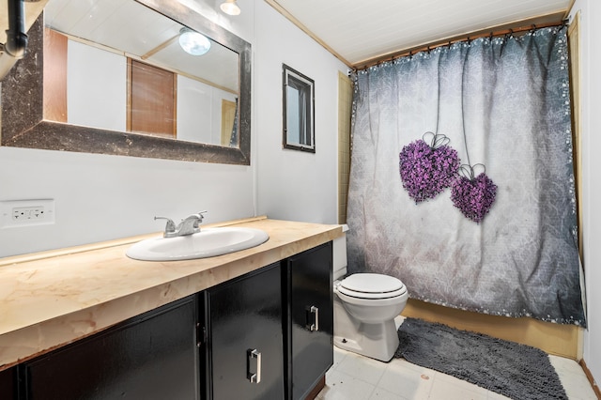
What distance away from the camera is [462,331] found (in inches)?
84.9

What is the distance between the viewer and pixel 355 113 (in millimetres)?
2635

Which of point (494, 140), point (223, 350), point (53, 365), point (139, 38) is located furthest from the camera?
point (494, 140)

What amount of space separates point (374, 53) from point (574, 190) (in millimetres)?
1765

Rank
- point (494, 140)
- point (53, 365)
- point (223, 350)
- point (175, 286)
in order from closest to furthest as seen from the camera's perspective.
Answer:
point (53, 365)
point (175, 286)
point (223, 350)
point (494, 140)

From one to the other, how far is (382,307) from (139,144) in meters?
1.57

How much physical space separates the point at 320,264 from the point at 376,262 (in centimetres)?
119

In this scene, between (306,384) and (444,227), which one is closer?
(306,384)

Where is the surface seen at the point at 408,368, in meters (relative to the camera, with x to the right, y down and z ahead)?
(0.66, 1.04, 1.77)

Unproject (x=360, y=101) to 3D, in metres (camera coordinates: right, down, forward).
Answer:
(0.54, -0.89, 2.60)

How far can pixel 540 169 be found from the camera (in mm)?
1857

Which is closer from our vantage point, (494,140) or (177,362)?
(177,362)

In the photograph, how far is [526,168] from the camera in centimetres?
190

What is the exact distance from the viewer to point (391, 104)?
7.95 ft

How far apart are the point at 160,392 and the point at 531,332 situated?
234cm

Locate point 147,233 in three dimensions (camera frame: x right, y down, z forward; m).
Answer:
(-0.66, 0.14, 1.24)

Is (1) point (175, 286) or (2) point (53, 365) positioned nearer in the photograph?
(2) point (53, 365)

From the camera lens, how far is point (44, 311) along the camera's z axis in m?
0.53

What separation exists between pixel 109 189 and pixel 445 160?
2125 millimetres

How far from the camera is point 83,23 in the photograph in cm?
105

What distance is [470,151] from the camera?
2078 mm

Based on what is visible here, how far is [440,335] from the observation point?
6.93 ft

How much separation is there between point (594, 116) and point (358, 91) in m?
1.60
